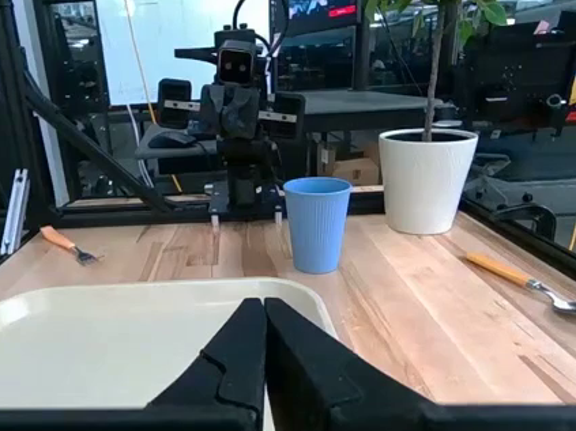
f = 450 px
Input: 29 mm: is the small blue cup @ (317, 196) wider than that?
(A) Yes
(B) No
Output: A
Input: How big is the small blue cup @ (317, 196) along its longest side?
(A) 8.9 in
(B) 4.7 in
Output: B
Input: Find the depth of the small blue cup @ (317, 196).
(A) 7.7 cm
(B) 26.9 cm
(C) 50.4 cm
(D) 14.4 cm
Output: C
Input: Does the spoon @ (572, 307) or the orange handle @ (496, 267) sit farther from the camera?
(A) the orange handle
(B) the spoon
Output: A
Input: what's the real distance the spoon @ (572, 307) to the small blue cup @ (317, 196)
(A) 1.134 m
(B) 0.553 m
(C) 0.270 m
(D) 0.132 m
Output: C
